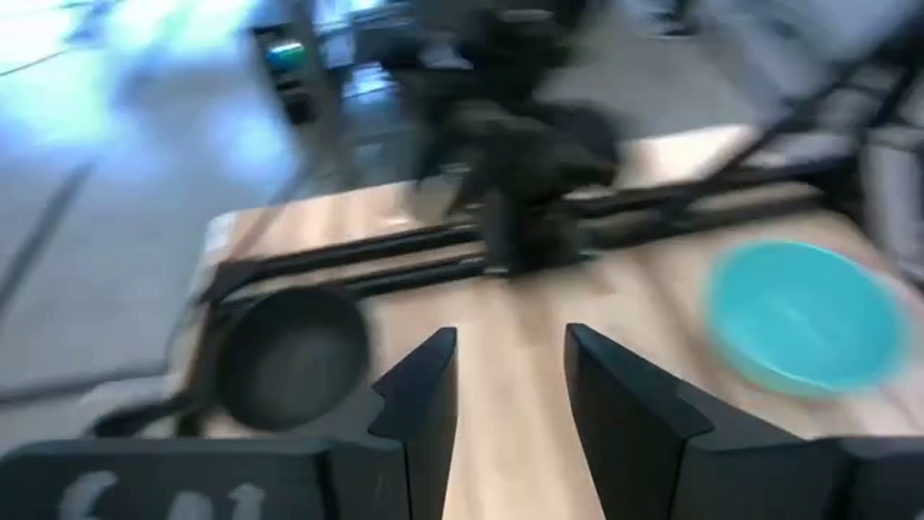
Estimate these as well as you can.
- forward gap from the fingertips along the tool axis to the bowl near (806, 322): 293 millimeters
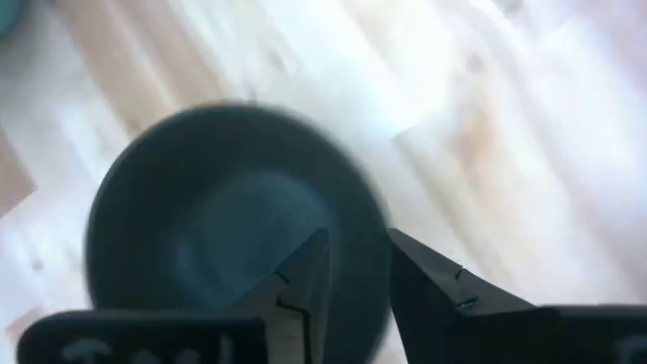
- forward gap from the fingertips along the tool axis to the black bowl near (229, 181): 97 millimeters
